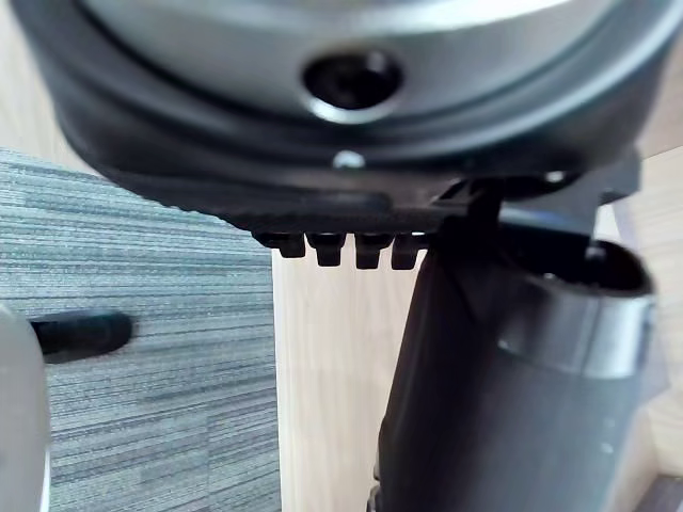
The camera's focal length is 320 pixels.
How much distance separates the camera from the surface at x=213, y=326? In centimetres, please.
Maybe 55 cm.

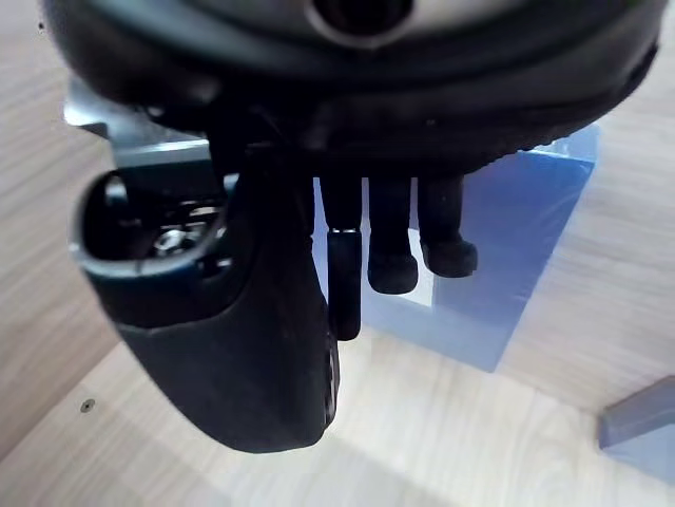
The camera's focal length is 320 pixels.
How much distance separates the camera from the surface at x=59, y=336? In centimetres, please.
Maybe 34 cm.

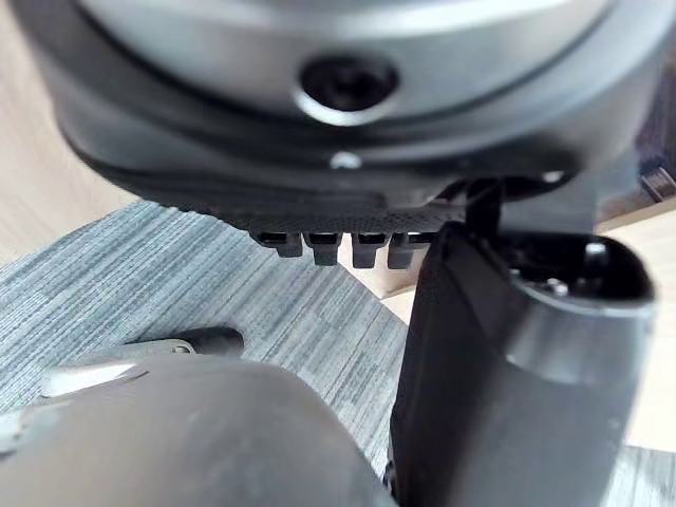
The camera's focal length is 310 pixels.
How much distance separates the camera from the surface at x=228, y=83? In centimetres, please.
Maybe 4 cm.

